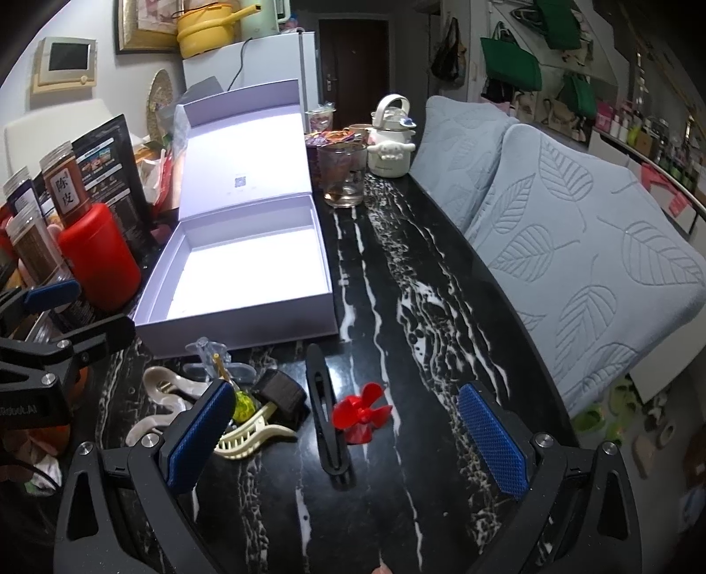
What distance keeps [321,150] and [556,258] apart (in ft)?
1.39

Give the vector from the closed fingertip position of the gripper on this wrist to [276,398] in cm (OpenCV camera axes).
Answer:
(-5.5, 3.7, 6.5)

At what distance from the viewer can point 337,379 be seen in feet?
0.81

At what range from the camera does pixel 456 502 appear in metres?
0.16

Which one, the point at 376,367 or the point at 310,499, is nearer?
the point at 310,499

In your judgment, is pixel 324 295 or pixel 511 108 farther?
pixel 511 108

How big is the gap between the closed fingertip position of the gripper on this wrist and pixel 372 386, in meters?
0.08

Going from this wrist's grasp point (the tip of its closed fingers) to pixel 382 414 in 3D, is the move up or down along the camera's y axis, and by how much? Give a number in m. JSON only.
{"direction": "down", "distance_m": 0.055}

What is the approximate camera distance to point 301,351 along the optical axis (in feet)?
0.88

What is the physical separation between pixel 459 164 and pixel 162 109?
824mm

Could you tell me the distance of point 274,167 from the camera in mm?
387

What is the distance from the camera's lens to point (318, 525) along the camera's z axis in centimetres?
15.4

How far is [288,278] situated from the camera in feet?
1.12

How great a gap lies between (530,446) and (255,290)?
0.32 metres

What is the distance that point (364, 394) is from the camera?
196 mm

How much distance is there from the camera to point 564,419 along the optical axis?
193 millimetres

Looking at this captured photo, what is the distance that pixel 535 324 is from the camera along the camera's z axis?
0.35m

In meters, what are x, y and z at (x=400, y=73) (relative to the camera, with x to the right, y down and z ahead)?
(0.676, -2.901, 2.513)

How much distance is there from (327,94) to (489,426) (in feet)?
13.02

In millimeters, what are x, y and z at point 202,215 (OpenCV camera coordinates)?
(-229, -135, 369)

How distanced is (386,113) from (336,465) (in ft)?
1.96

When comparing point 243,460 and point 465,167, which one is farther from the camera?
point 465,167

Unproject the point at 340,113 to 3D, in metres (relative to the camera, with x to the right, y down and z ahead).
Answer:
(-0.096, -2.572, 3.079)

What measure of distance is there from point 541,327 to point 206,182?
58.1 centimetres

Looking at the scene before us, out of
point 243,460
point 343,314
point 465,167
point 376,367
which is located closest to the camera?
point 243,460

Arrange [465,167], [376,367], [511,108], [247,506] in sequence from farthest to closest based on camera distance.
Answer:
[511,108]
[465,167]
[376,367]
[247,506]

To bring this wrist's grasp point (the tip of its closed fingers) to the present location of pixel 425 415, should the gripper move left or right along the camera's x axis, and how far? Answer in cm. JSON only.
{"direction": "right", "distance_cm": 6.7}
